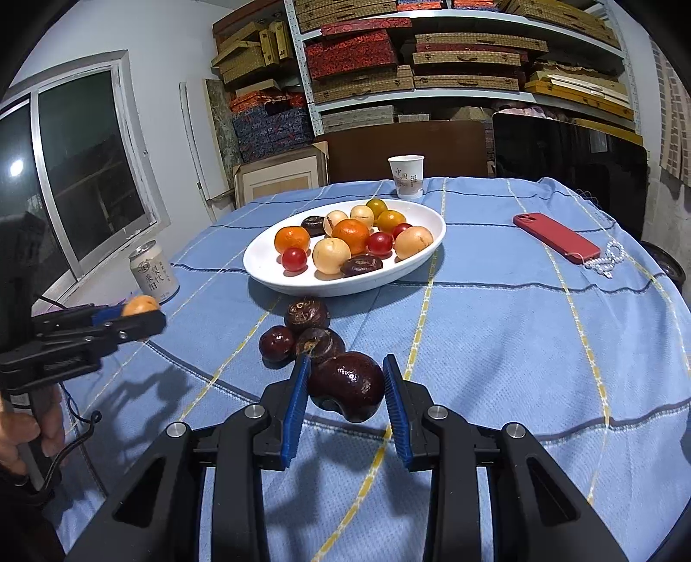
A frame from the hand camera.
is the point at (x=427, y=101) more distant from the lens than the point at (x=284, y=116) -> no
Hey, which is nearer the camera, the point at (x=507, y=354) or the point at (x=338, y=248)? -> the point at (x=507, y=354)
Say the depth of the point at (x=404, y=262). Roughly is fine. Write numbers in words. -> twenty-three centimetres
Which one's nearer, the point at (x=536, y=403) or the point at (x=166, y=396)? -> the point at (x=536, y=403)
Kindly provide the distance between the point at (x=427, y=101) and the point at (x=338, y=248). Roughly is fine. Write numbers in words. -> one hundred thirty centimetres
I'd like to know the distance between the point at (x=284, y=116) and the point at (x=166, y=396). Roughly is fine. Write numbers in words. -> one hundred sixty-three centimetres
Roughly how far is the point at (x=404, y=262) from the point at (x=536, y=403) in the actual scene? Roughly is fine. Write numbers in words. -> sixteen centimetres
